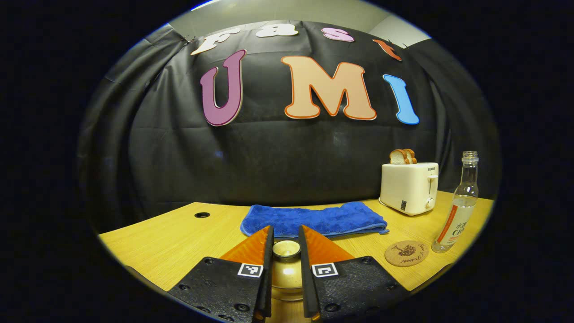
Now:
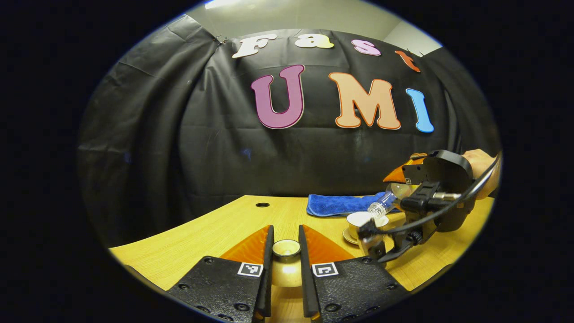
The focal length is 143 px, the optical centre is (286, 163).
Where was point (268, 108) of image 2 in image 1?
[212, 103]
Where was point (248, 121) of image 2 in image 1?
[194, 120]
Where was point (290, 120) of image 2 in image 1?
[230, 114]
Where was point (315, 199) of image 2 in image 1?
[257, 212]
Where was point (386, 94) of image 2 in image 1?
[357, 78]
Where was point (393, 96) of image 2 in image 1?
[366, 81]
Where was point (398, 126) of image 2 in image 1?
[373, 116]
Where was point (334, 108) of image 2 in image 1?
[286, 96]
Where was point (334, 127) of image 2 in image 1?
[285, 119]
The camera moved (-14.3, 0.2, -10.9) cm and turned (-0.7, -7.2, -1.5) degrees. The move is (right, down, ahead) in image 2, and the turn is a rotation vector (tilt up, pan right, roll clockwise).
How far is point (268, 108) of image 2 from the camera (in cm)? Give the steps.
In image 1: (212, 103)
Lens distortion: too large to triangulate
Estimated depth: about 59.8 cm
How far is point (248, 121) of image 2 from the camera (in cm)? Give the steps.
In image 1: (194, 120)
Lens distortion: too large to triangulate
Estimated depth: about 64.1 cm
